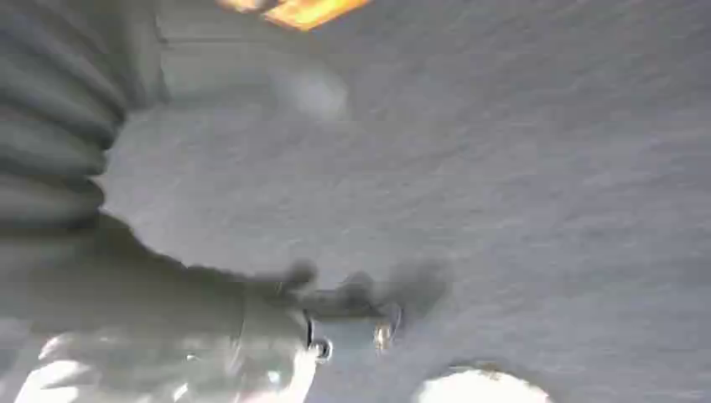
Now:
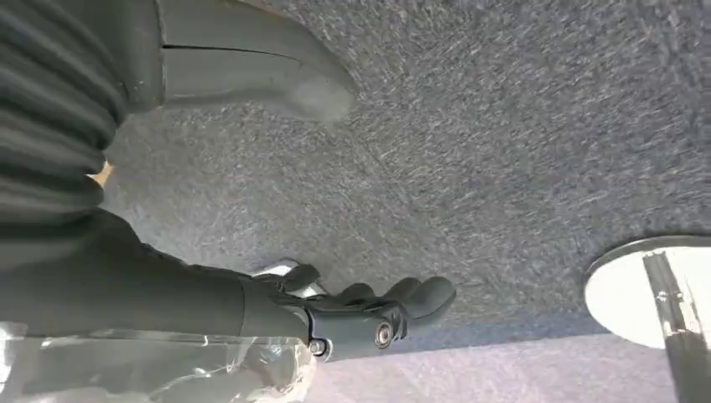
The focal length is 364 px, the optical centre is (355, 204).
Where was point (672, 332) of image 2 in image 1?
out of view
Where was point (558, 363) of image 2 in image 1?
out of view
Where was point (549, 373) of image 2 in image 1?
out of view
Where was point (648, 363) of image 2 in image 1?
out of view
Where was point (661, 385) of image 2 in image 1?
out of view
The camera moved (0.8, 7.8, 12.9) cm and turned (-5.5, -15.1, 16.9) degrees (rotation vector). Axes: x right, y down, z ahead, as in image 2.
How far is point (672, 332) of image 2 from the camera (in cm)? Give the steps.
Same point in image 1: out of view, so can't triangulate
Depth by eye ≈ 70.1 cm
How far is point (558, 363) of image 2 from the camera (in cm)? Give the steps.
Same point in image 1: out of view, so can't triangulate
Depth by eye ≈ 103.6 cm
